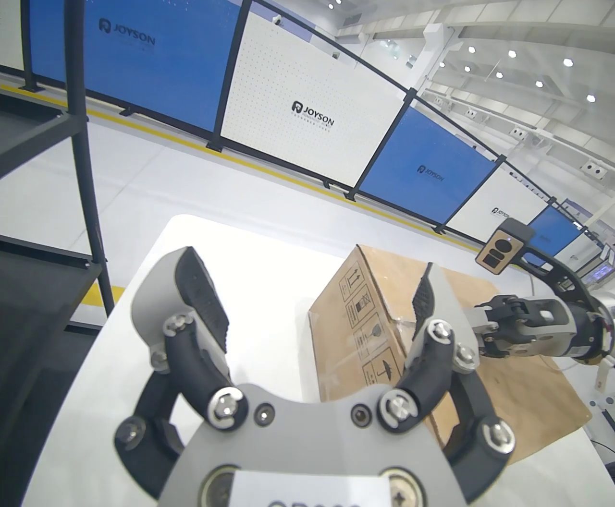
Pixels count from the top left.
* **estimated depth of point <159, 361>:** 73 mm
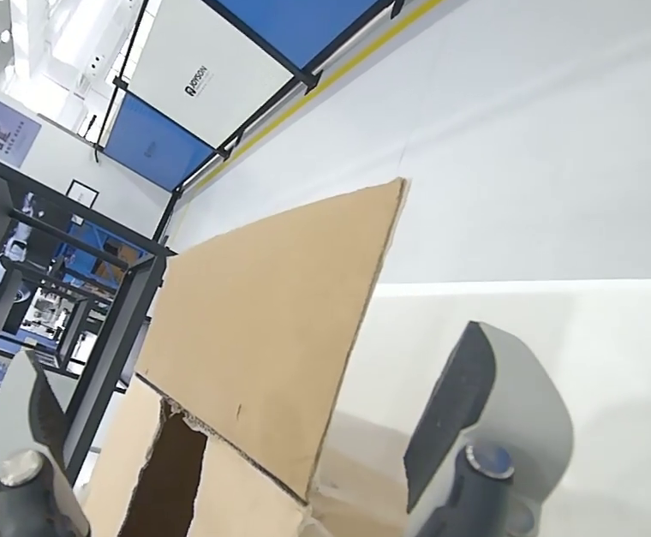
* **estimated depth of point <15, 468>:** 65 mm
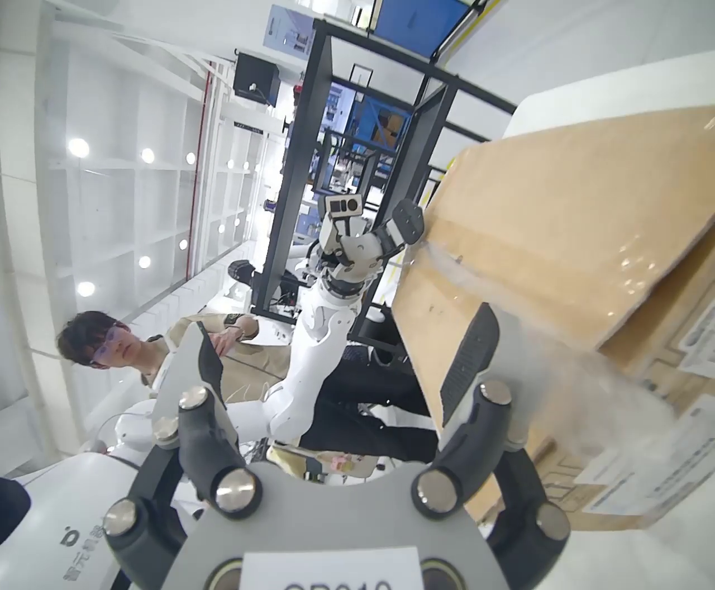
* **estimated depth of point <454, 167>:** 328 mm
